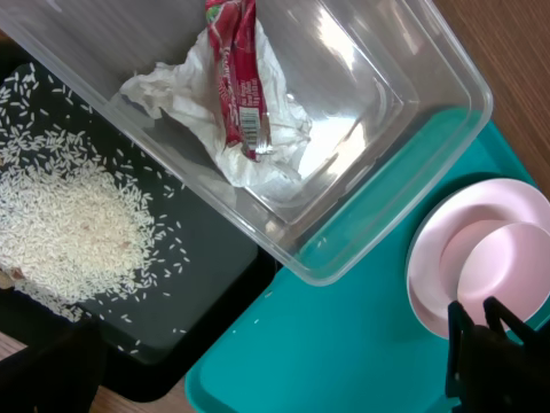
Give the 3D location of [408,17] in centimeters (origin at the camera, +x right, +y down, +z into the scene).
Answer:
(8.7, -12.2, 23.8)

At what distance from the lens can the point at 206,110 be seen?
0.873ft

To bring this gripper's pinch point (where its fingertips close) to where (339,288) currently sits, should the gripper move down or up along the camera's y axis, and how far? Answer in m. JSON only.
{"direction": "down", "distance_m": 0.052}

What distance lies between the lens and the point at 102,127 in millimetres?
305

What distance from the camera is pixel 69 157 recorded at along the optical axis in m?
0.306

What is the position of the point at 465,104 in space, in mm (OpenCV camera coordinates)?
(138, -73, 264)

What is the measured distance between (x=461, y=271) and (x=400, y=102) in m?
0.171

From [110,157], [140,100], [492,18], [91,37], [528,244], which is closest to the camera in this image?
[140,100]

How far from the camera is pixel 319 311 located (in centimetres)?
39.1

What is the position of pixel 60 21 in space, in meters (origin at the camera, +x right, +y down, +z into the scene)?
(-0.160, -0.138, 0.279)

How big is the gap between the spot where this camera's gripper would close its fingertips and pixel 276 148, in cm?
22.2

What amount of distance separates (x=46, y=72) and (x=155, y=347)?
0.854 feet

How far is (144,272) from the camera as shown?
344 millimetres

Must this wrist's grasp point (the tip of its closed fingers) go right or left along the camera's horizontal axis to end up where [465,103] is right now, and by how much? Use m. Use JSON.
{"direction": "right", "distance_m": 0.136}

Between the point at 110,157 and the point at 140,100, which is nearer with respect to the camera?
the point at 140,100

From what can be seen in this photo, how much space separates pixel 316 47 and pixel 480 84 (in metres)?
0.134

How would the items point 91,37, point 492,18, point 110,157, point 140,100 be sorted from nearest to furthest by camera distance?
point 140,100 < point 91,37 < point 110,157 < point 492,18

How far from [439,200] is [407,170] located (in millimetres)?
93

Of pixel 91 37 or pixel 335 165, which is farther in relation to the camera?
pixel 335 165

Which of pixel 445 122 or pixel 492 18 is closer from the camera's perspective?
pixel 445 122

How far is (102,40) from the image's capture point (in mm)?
288

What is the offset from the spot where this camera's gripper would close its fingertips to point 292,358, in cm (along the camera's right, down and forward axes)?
(1.8, 13.0, 30.5)

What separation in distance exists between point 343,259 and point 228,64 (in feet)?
0.527

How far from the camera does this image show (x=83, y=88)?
211mm

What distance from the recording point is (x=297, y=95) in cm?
32.2

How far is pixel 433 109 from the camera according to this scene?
32.6 cm

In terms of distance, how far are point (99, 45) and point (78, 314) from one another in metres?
0.234
